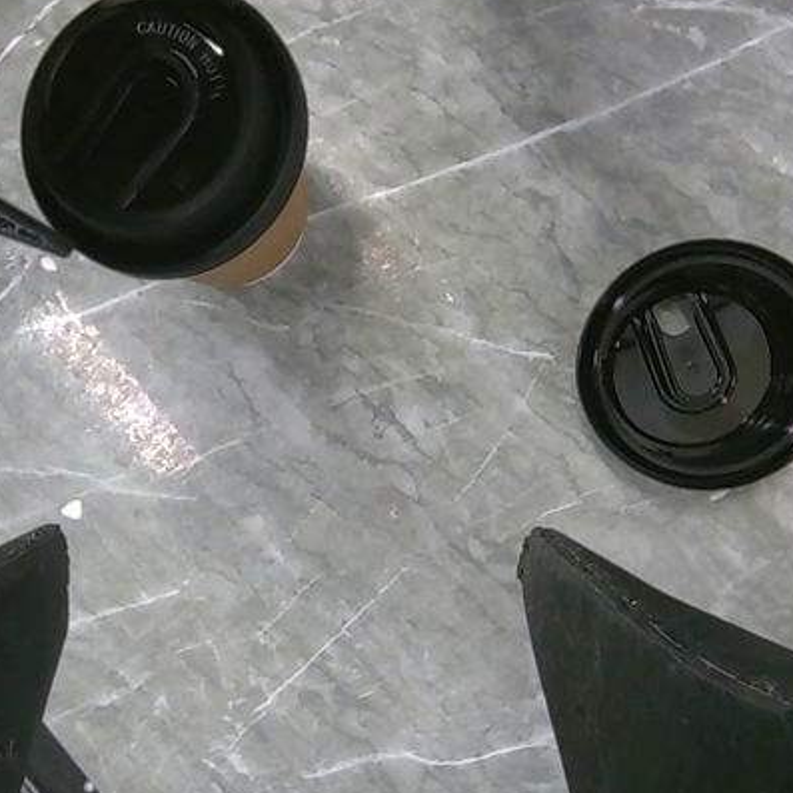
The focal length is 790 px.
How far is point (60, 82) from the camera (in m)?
0.228
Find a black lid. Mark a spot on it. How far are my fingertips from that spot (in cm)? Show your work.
Where the fingertips would meet: at (293, 547), depth ≈ 14.9 cm
Black lid: at (710, 348), depth ≈ 29.4 cm
Ahead = object depth - fingertip depth = 29.4 - 14.9 = 14.5 cm
Right of the fingertips ≈ 15.1 cm
Down from the fingertips ≈ -5.6 cm
Distance = sqrt(ahead^2 + right^2 + down^2) = sqrt(14.5^2 + 15.1^2 + (-5.6)^2) = 21.7 cm
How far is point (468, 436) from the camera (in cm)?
31.5
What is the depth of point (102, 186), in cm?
22.7
